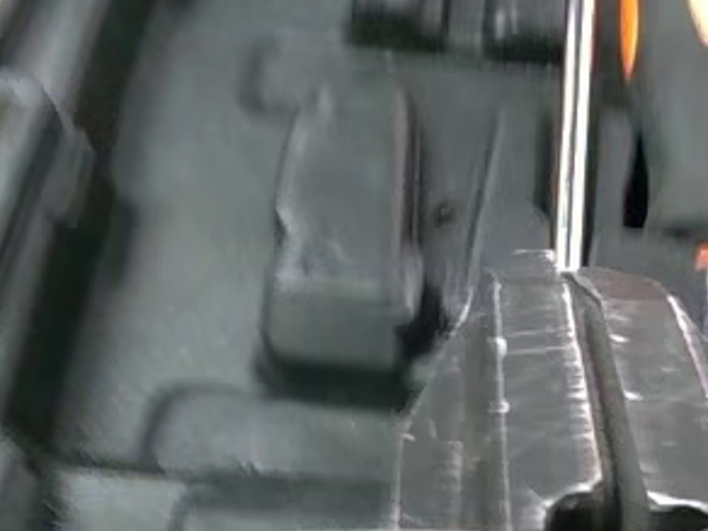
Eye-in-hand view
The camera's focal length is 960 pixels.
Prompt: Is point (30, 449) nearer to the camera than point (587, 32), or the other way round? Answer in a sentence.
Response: Of point (587, 32) and point (30, 449), the camera is closer to point (30, 449).

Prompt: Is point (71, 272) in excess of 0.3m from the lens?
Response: No

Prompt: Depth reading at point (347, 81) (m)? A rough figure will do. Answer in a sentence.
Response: The picture puts point (347, 81) at a depth of 0.17m.

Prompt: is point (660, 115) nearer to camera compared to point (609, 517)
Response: No

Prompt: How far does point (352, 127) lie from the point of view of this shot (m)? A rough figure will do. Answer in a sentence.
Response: Looking through the camera, point (352, 127) is about 0.16m away.

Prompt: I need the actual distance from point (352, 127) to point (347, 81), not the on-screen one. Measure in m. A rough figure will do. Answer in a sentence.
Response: The direct distance between point (352, 127) and point (347, 81) works out to 0.01m.

